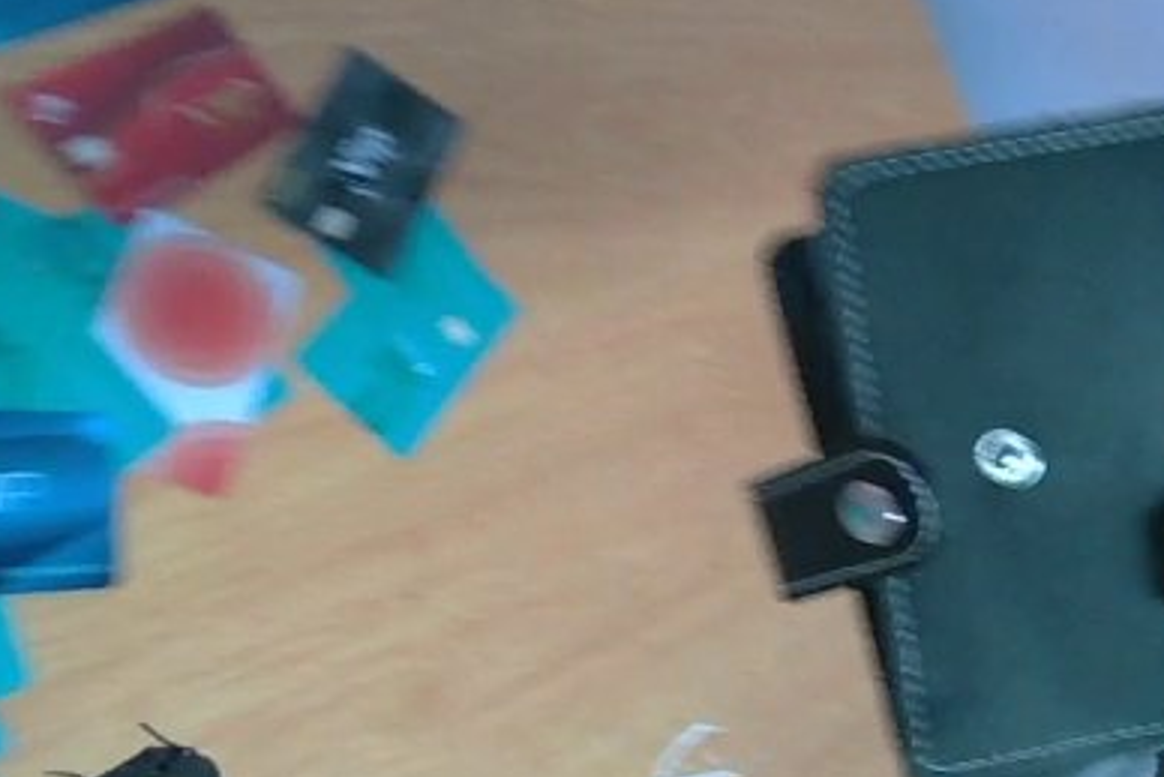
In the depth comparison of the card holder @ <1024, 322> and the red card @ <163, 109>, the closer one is the card holder.
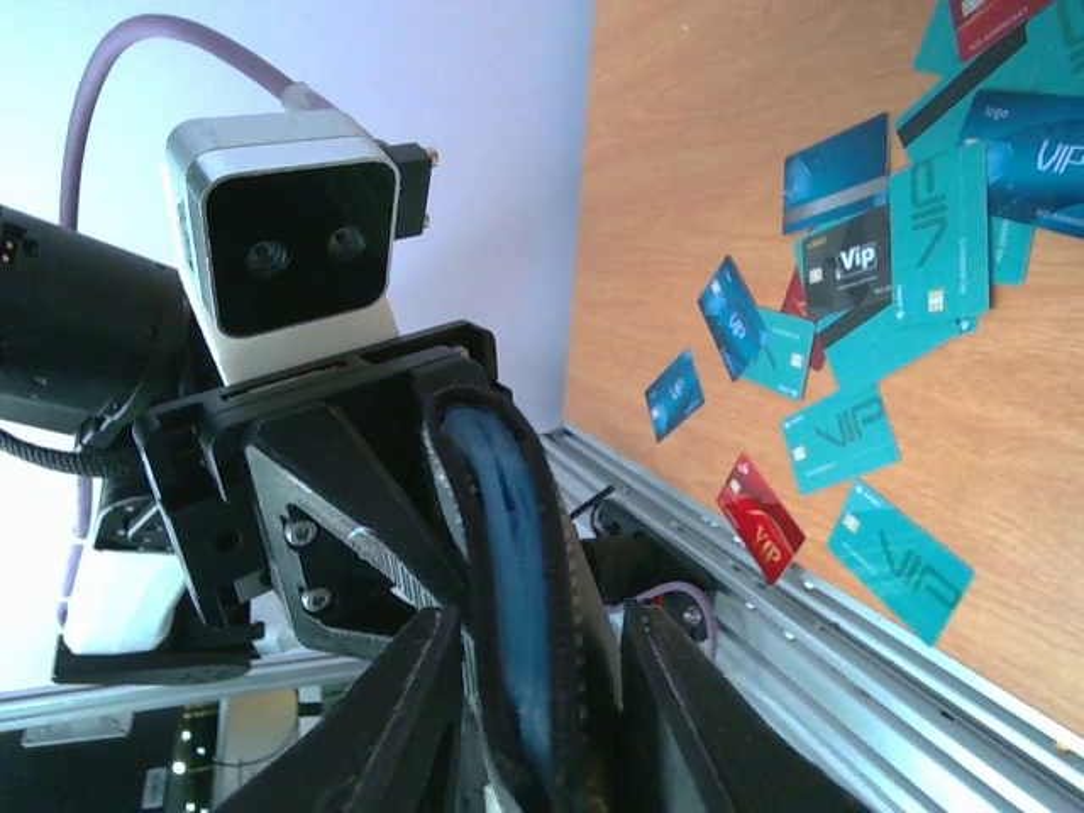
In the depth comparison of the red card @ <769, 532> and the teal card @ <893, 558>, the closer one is the teal card.
